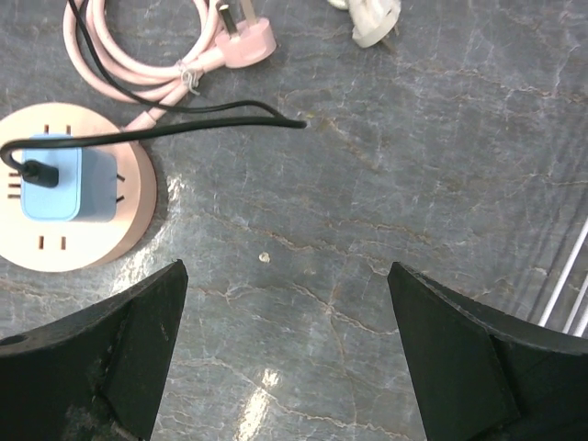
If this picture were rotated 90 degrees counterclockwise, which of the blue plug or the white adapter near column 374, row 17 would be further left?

the white adapter

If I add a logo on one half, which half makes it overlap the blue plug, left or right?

left

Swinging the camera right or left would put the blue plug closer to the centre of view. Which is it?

left

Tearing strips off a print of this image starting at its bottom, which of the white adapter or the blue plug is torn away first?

the blue plug

